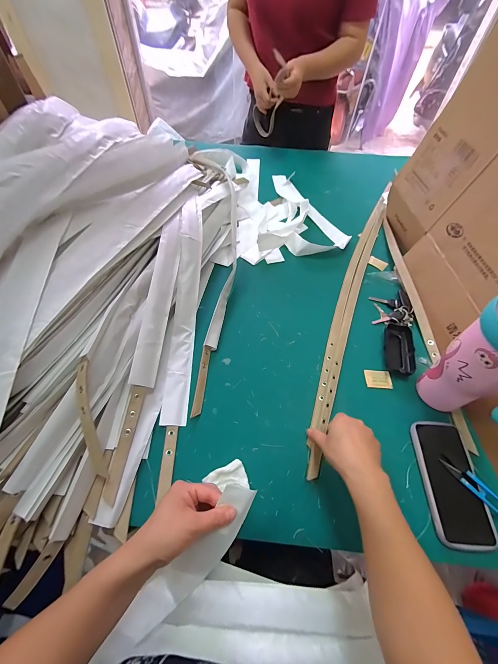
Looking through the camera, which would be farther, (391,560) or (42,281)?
(42,281)

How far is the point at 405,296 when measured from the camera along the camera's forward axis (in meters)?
0.637

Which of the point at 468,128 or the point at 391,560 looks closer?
the point at 391,560

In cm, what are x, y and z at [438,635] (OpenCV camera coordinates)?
(16.9, 27.0, 23.7)

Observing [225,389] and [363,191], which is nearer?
[225,389]

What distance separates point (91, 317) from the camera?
457 mm

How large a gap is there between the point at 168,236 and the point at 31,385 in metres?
0.362

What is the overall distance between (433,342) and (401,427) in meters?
0.210

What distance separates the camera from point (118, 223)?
505 mm

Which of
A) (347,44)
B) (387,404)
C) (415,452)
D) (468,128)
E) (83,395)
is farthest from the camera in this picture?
(347,44)

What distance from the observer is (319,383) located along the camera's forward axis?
510 millimetres

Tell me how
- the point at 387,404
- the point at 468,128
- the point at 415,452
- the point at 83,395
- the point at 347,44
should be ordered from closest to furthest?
the point at 83,395 < the point at 415,452 < the point at 387,404 < the point at 468,128 < the point at 347,44

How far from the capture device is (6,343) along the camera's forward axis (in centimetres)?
34.4

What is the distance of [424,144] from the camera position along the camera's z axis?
648 mm

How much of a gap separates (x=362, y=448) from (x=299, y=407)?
14.3 centimetres

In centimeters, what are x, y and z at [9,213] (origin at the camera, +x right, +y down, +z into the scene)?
(-33.7, -16.7, 38.3)

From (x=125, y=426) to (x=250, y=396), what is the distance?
0.214 m

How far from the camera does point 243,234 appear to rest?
0.765m

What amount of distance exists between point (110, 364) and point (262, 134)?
3.789 ft

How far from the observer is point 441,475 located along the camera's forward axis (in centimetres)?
42.3

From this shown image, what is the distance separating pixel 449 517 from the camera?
1.280ft

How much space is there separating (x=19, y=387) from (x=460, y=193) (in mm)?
847

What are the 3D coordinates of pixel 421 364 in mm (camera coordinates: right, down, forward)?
(348, 66, 545)
